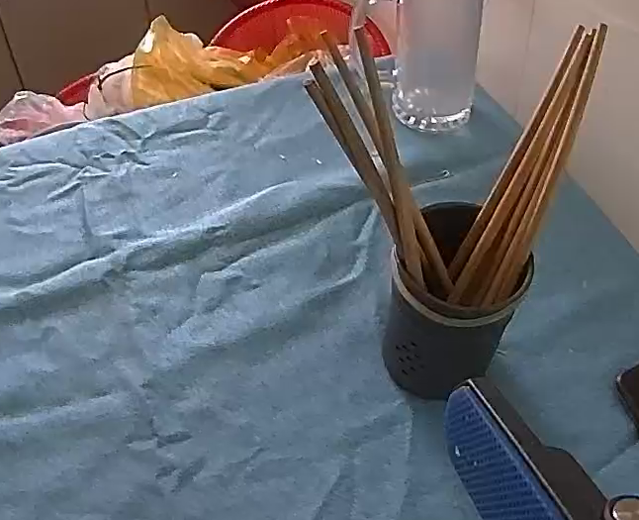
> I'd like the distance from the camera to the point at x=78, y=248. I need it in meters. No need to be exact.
0.47 meters
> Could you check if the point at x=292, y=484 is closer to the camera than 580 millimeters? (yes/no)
Yes
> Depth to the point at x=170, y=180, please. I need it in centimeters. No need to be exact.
52 centimeters
